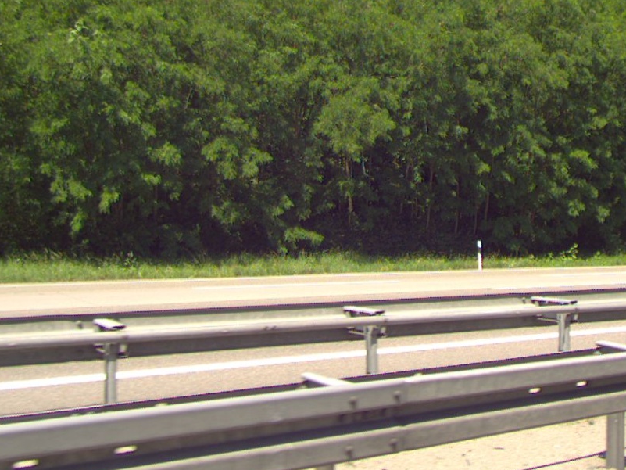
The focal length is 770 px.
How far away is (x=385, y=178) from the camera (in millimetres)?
34296

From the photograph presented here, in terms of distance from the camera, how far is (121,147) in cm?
2774

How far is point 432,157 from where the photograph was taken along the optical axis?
3484 cm

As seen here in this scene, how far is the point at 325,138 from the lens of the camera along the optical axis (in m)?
32.0

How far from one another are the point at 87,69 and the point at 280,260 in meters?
9.07

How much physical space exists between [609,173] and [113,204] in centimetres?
2424

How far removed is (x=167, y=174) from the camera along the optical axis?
27.9 meters

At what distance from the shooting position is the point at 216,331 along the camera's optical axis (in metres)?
5.49

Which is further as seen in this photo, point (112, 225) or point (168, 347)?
point (112, 225)

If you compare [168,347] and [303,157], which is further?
[303,157]

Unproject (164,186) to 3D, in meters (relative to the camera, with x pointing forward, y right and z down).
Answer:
(32.39, -6.25, -1.98)

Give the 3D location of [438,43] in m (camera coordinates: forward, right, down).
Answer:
(36.62, 6.01, -8.86)

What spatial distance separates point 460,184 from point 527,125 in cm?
660

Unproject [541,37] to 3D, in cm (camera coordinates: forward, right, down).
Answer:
(3693, 1115, -923)

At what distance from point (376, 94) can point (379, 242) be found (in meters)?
6.71

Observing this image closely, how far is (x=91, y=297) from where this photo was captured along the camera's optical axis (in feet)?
49.6

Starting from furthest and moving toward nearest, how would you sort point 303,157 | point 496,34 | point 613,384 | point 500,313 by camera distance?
point 496,34 > point 303,157 > point 500,313 > point 613,384

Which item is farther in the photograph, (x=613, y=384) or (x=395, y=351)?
(x=395, y=351)

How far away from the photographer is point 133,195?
1279 inches

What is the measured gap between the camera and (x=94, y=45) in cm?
2533

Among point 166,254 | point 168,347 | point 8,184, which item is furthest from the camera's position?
point 166,254

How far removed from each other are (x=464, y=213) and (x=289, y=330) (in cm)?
3362

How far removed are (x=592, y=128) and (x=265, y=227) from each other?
21.3 meters
